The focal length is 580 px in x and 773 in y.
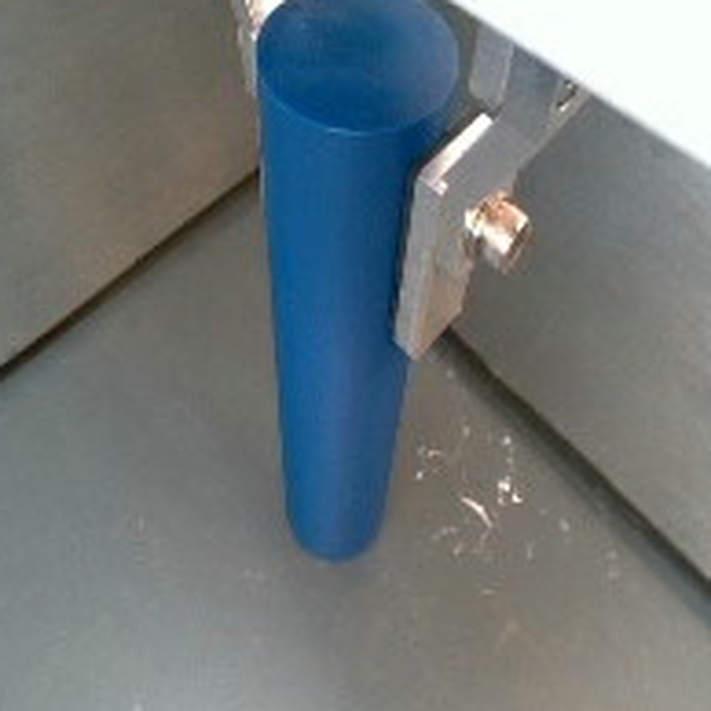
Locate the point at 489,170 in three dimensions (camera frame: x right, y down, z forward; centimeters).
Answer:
(2.6, -2.8, 11.6)

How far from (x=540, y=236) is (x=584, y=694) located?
0.442 feet

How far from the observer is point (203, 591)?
0.21 m

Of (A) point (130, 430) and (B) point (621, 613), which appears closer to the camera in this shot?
(B) point (621, 613)

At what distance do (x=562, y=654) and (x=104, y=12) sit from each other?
0.28 m

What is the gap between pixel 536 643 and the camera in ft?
0.70

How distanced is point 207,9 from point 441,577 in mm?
233

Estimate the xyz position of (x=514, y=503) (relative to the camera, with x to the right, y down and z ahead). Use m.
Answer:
(0.065, 0.046, 0.239)

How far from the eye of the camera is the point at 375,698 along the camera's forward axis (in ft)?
0.66

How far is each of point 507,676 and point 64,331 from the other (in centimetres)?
22.3

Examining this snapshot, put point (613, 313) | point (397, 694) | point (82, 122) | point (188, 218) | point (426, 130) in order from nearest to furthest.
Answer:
point (426, 130) < point (397, 694) < point (613, 313) < point (82, 122) < point (188, 218)

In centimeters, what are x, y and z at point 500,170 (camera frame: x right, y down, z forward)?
(2.9, -2.8, 11.7)

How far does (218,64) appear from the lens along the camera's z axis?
0.961 ft

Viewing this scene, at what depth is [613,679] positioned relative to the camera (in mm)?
209

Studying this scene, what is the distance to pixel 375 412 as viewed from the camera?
0.17m

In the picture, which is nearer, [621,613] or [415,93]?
[415,93]

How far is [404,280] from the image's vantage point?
0.435ft

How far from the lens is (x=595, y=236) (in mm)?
238

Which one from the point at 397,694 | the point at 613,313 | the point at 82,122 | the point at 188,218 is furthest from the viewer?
the point at 188,218

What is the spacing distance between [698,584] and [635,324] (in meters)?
0.08

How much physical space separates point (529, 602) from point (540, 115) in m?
0.16

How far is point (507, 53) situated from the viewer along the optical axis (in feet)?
0.36

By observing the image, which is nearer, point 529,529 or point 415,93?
point 415,93
